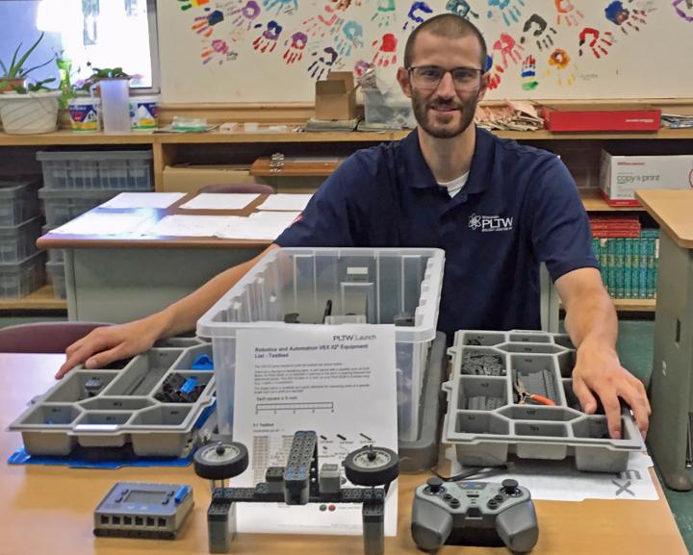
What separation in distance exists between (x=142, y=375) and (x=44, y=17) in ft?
11.5

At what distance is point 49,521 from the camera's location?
3.64 ft

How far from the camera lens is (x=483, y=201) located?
6.19 feet

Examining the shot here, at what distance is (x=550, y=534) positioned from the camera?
3.48 ft

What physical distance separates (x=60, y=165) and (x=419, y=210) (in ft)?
8.88

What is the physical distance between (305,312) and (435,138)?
1.83 ft

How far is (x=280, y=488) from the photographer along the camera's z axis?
1027mm

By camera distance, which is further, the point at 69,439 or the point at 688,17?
the point at 688,17

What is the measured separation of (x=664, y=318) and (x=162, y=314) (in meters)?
1.74

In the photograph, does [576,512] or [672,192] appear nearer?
[576,512]

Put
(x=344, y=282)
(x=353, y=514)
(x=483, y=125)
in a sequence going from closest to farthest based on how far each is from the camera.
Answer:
(x=353, y=514) → (x=344, y=282) → (x=483, y=125)

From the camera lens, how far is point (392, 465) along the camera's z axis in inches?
40.6

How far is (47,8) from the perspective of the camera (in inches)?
173

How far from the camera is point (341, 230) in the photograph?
1946 mm

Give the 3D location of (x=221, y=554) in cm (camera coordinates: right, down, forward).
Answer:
(-15, 33, 104)

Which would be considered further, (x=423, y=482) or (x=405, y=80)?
(x=405, y=80)

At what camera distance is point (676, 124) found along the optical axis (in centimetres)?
382

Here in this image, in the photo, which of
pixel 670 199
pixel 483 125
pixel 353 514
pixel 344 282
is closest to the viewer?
pixel 353 514

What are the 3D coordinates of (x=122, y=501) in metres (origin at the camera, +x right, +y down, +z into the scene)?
(-0.28, 0.29, 1.10)

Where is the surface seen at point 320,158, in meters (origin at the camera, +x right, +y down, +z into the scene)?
(-0.12, -0.55, 4.00)

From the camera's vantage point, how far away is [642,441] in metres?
1.15

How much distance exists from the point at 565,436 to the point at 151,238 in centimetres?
187

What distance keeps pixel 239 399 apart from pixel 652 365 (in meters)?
2.36
